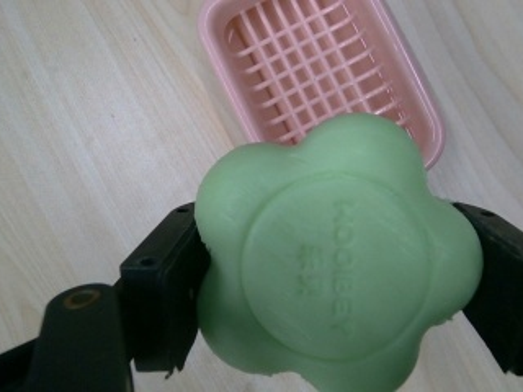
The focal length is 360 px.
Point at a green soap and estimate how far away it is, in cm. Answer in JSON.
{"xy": [345, 268], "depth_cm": 6.9}
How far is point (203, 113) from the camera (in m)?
0.202
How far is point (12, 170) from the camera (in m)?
0.207
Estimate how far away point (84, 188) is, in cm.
20.5
